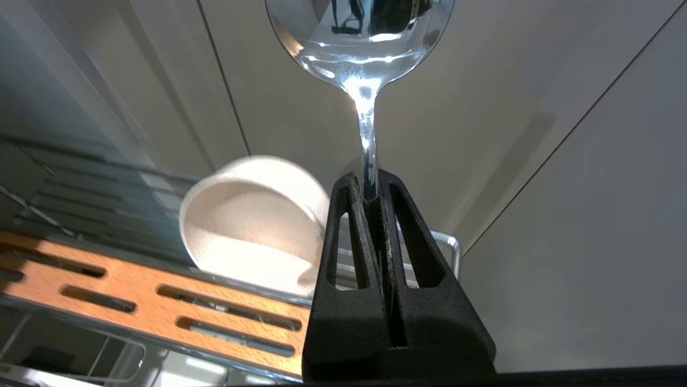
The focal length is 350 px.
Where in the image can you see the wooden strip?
(161, 296)

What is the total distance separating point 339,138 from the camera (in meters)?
0.381

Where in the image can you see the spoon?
(361, 49)

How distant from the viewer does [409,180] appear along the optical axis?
16.16 inches

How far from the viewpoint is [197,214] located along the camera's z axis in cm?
28.3

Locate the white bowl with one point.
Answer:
(252, 220)

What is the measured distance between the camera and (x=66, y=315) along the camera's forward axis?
267 millimetres

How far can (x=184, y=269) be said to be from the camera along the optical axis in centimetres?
28.7
